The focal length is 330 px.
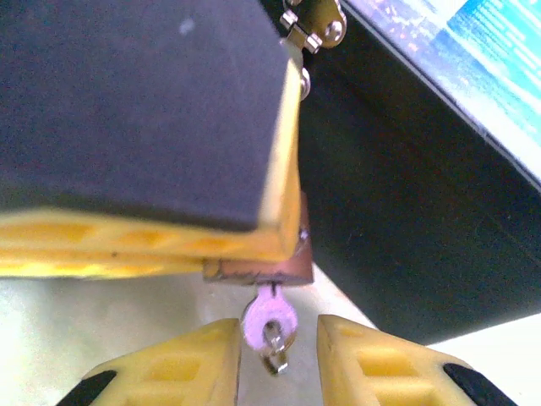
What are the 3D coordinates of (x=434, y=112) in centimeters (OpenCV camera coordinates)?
(4.4, -2.5, 8.9)

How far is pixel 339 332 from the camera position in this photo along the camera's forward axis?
79mm

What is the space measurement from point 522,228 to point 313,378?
0.083 m

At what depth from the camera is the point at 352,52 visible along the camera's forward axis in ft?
0.318

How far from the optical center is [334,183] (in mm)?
122

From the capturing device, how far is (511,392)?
6.51 inches

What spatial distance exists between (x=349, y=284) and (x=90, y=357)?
0.323 ft

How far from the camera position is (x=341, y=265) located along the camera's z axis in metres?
0.139

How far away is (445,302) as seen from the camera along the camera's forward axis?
114 mm

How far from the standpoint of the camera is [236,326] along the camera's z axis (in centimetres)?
8.5

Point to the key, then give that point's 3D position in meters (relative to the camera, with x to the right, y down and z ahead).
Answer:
(269, 317), at (-0.001, 0.028, 0.081)

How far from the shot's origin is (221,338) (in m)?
0.077

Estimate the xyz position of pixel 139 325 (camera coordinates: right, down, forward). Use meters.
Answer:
(-0.041, 0.037, 0.100)

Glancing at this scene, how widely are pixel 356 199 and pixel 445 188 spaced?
0.031 m

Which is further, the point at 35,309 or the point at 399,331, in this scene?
the point at 399,331

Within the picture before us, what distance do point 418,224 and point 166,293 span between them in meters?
0.086

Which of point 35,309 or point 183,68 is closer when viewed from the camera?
point 183,68
